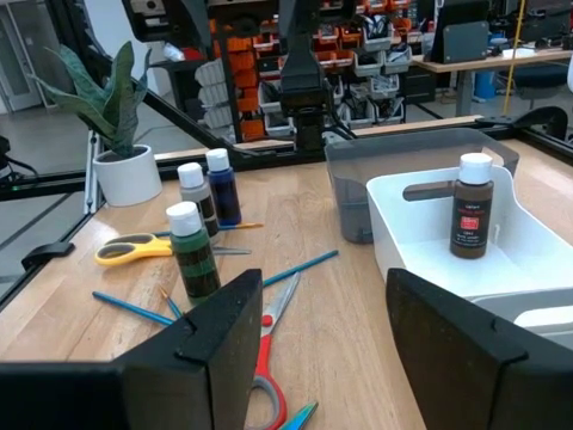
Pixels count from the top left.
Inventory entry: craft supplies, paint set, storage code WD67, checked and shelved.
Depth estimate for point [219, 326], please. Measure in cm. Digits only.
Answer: 7.0
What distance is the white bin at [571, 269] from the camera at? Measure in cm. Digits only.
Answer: 28.6
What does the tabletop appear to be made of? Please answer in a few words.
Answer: Light-coloured wood
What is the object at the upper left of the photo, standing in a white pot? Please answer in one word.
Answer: Plant
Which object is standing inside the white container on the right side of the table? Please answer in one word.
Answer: Bottle
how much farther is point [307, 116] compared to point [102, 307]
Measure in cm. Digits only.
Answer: 29.5
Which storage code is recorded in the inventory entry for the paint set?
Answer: The recorded storage code is WD67.
